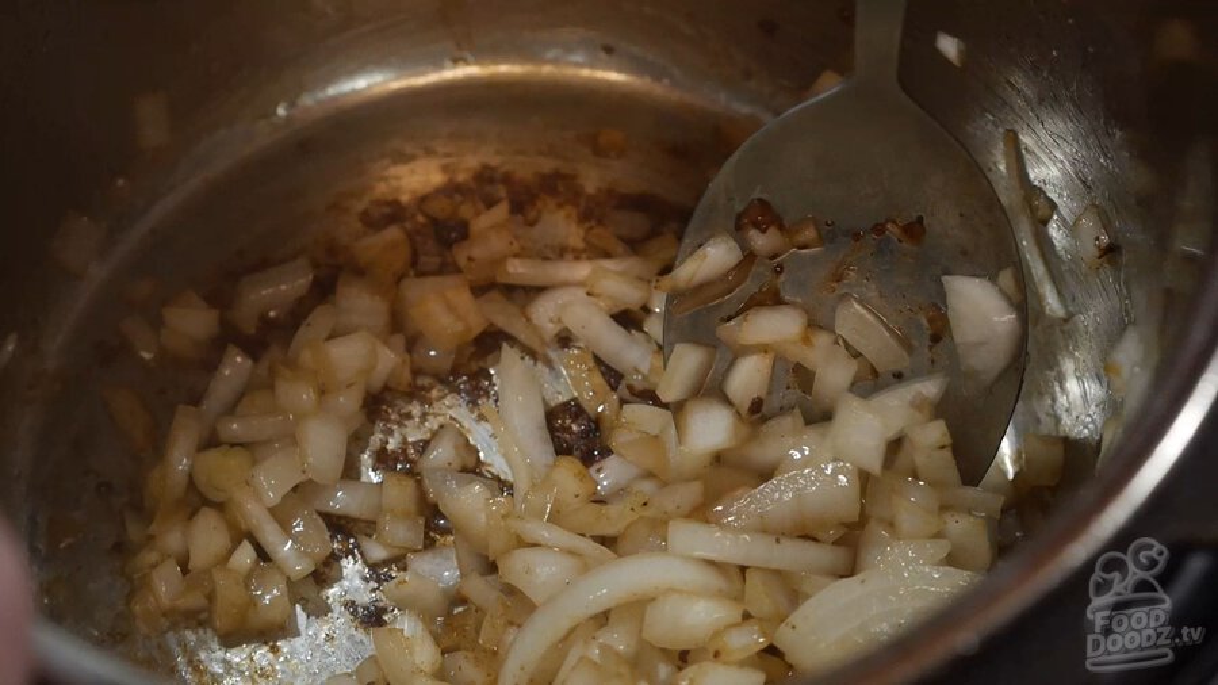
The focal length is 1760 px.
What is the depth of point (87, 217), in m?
0.379
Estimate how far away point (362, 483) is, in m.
0.356
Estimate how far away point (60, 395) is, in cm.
37.1
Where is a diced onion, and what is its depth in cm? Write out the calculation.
Location: (864, 613)
Edges: (778, 647), (968, 571)
Size in pixels = √((968 − 778)² + (647 − 571)²) = 205 px
Physical size ≈ 3.5 cm
Distance = focal length × physical size / size in pixels = 1760 × 3.5 / 205 = 30.0 cm
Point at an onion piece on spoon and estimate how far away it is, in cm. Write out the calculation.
Location: (981, 326)
Edges: (965, 276), (996, 377)
Size in pixels = √((996 − 965)² + (377 − 276)²) = 106 px
Physical size ≈ 2.0 cm
Distance = focal length × physical size / size in pixels = 1760 × 2.0 / 106 = 33.2 cm
